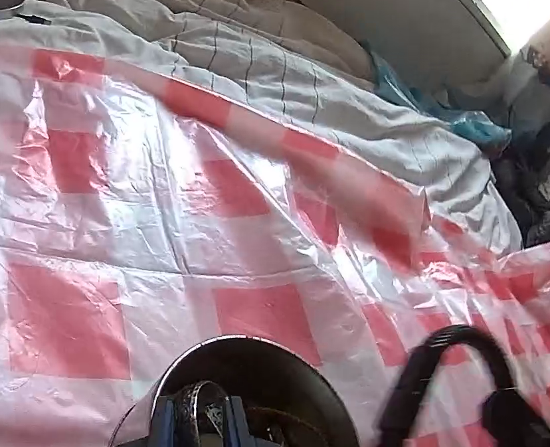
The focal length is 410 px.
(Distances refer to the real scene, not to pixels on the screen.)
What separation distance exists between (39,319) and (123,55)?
333 mm

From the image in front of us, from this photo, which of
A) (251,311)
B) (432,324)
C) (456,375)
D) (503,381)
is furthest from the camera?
(432,324)

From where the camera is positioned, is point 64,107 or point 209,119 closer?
point 64,107

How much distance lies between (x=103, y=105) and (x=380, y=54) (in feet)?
3.28

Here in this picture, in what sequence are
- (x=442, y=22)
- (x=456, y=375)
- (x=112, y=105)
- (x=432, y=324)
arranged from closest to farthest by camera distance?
(x=112, y=105) < (x=456, y=375) < (x=432, y=324) < (x=442, y=22)

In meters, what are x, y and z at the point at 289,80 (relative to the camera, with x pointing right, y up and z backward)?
(0.028, 0.216, -0.592)

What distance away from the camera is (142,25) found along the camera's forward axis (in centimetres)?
48.9

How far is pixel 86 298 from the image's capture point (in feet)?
0.56

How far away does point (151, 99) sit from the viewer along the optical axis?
313 mm

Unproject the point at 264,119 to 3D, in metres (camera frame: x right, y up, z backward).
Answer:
(-0.007, 0.096, -0.372)

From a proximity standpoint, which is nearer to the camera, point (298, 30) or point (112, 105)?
point (112, 105)

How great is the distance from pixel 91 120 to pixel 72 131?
0.02m

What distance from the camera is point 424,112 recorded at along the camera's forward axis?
1074 millimetres

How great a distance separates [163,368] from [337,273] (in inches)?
5.93

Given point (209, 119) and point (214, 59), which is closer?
point (209, 119)

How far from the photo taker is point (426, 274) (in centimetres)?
44.7

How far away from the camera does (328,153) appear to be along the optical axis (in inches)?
15.78

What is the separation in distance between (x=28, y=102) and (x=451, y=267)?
1.599ft

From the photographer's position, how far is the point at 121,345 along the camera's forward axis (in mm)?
167

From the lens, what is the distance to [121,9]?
477 mm

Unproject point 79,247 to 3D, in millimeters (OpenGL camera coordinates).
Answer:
(-97, -10, -188)

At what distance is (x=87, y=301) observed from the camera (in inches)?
6.69

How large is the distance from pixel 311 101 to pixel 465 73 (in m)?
0.90
